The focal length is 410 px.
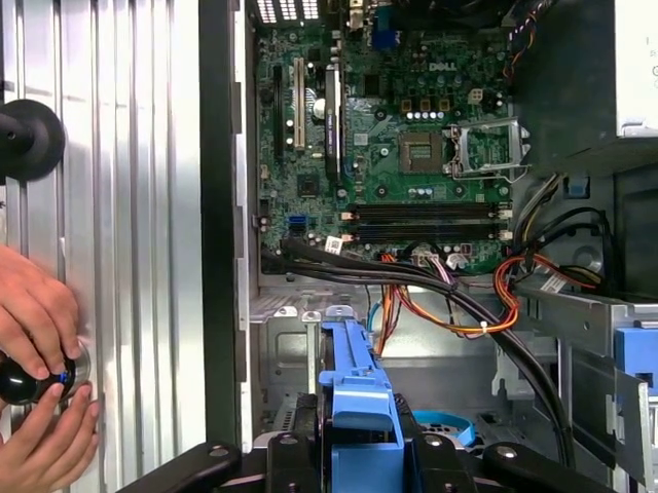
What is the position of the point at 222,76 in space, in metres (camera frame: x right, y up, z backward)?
(-0.064, 0.104, -0.241)

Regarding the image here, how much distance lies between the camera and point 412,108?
39.2 cm

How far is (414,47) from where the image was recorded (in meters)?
0.394

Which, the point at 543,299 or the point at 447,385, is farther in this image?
the point at 447,385

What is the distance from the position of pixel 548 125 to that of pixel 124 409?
48.6 cm

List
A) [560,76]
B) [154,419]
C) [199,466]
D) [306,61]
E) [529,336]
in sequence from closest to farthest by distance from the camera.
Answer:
[199,466] → [560,76] → [529,336] → [306,61] → [154,419]

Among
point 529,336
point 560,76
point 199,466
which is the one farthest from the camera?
point 529,336

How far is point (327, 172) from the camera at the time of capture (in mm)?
330

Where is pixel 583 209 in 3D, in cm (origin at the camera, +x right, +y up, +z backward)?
(22.6, 3.7, -35.7)

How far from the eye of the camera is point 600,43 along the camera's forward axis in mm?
265

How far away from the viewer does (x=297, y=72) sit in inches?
15.18

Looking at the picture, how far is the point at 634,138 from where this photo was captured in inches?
9.93

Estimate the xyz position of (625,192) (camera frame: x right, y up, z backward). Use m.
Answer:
(0.283, 0.056, -0.383)

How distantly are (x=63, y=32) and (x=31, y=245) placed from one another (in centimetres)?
22.5

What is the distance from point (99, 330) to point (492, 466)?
42.6cm

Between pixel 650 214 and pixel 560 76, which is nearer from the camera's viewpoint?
pixel 560 76

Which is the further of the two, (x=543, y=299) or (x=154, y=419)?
(x=154, y=419)

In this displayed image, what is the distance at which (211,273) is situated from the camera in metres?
0.242

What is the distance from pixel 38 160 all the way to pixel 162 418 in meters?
0.295

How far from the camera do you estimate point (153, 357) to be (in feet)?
1.378

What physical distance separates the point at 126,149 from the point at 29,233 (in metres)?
0.137

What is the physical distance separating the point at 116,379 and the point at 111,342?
0.039 m

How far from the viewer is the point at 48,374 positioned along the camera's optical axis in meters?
0.376
